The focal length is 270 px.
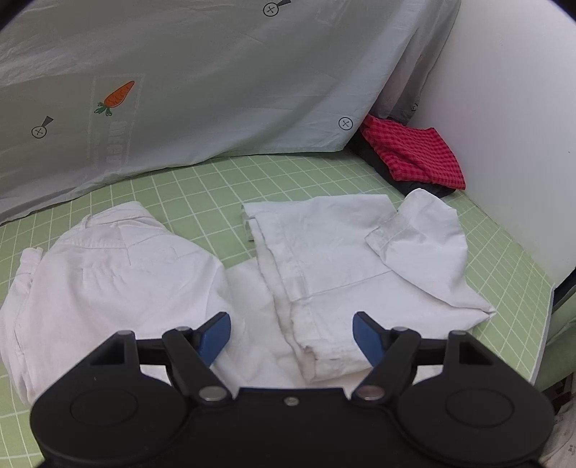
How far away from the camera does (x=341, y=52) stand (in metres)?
0.416

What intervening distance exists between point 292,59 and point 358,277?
15.18 inches

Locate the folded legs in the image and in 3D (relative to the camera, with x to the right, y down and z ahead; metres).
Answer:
[324, 259], at (0.036, 0.013, 0.320)

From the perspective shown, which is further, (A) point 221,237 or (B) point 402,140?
(B) point 402,140

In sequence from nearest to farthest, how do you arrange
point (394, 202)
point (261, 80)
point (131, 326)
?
point (131, 326), point (261, 80), point (394, 202)

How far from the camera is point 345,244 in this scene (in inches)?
13.69

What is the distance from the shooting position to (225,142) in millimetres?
454

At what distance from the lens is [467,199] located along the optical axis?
2.022ft

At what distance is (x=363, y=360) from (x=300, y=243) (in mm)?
156

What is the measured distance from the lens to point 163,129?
1.251ft

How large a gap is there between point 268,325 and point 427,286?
209 mm

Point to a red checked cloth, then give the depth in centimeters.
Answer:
(414, 154), 50.2 centimeters

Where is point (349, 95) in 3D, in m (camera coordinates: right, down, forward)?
(0.115, -0.314, 0.481)

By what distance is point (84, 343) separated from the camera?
156mm

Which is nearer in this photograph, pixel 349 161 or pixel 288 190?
pixel 288 190

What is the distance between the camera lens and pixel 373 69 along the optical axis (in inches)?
17.63

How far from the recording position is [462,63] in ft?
1.585

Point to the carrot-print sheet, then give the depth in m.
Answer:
(216, 72), 0.346 m

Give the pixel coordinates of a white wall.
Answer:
[511, 126]

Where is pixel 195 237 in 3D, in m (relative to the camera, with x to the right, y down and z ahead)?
(-0.128, -0.014, 0.333)

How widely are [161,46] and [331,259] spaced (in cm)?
38.3

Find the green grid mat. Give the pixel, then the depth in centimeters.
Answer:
(216, 183), 42.1 centimeters
